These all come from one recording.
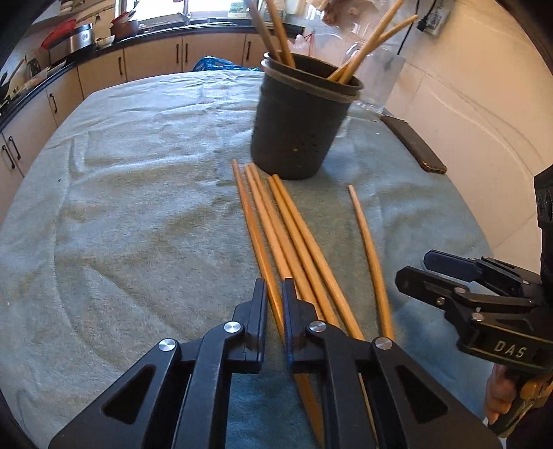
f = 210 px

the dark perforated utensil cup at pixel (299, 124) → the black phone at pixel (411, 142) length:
0.300 metres.
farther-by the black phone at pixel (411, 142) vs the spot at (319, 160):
0.124 metres.
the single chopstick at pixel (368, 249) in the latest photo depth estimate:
0.163 metres.
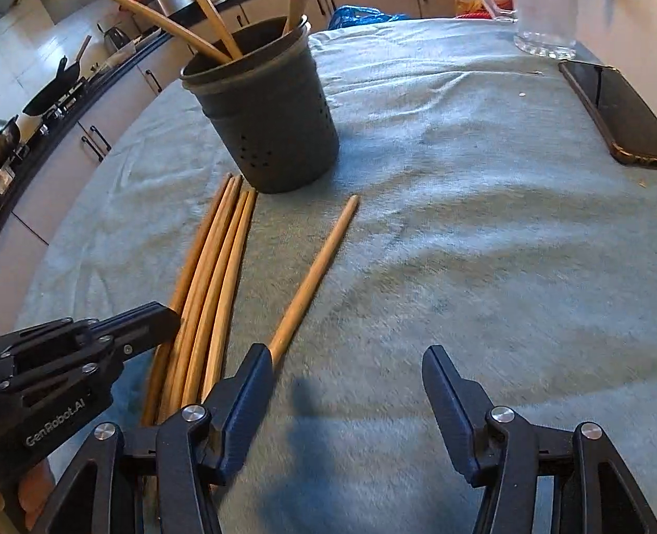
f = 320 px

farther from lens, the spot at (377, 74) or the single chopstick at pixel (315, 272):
The spot at (377, 74).
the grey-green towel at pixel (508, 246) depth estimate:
0.145 metres.
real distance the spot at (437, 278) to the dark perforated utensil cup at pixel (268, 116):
0.125 metres.
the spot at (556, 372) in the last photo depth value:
0.107 metres.
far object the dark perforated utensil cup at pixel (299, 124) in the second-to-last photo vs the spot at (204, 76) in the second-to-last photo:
The spot at (204, 76) in the second-to-last photo.
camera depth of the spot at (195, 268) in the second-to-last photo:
0.131 metres.
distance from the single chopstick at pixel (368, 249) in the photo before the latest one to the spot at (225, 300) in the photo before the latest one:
0.118 metres.
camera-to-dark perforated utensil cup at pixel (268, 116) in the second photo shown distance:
0.163 metres.
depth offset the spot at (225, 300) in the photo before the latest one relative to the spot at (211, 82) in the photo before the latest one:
-0.183 metres.
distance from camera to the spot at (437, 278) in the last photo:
0.149 metres.
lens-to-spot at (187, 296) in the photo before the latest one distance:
0.120 metres.
